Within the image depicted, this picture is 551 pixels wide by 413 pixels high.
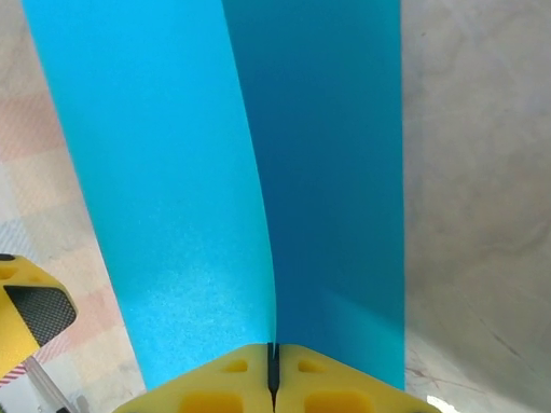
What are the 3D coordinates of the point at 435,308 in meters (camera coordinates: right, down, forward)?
(0.033, 0.021, 0.087)

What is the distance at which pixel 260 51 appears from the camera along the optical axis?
0.301 feet

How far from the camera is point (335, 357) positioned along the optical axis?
0.108m

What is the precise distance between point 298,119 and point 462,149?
0.035 metres

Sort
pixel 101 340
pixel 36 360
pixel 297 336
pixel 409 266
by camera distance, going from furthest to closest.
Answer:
1. pixel 36 360
2. pixel 101 340
3. pixel 297 336
4. pixel 409 266

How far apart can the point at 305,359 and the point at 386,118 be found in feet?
0.159

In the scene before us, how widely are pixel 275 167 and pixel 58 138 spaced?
0.508 ft

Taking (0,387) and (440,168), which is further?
(0,387)

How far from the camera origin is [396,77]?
0.076m

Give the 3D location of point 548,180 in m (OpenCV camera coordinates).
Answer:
(0.042, -0.004, 0.065)

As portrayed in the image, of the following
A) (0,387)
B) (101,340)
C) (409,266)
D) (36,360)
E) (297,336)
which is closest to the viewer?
(409,266)

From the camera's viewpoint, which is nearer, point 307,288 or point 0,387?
point 307,288

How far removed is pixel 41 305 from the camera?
156 mm

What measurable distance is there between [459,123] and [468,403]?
0.196 feet

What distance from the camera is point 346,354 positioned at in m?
0.106

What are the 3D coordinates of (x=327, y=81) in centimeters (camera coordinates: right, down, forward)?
(1.0, -2.5, 8.5)

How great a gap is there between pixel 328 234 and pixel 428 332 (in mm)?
30

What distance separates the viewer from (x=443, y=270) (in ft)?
0.272

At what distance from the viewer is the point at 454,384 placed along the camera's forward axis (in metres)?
0.090

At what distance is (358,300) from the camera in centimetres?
9.9

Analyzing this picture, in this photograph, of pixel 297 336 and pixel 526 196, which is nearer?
pixel 526 196

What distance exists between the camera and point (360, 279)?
0.097 meters

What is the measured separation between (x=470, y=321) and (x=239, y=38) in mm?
76
